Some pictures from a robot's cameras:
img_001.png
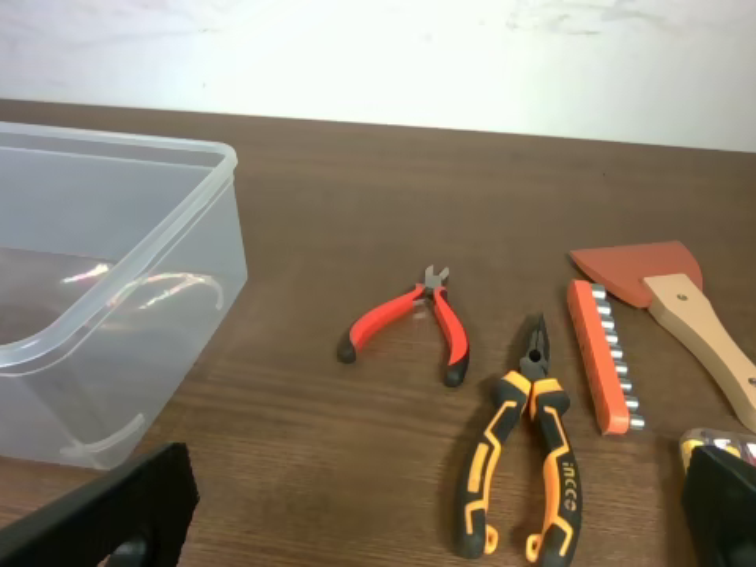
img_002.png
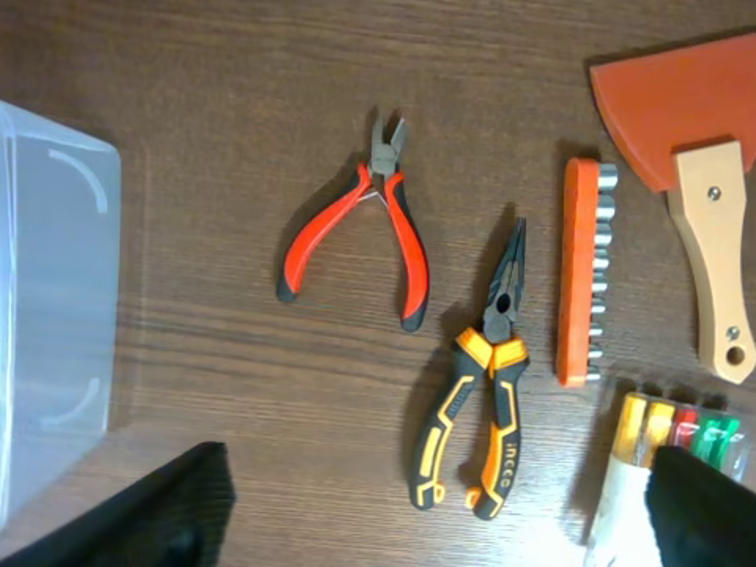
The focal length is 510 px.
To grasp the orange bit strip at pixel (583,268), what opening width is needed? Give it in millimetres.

My estimate is 25 mm.

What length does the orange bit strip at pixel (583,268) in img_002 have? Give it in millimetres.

around 120 mm

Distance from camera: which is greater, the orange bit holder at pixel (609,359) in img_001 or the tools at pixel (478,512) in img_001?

That would be the orange bit holder.

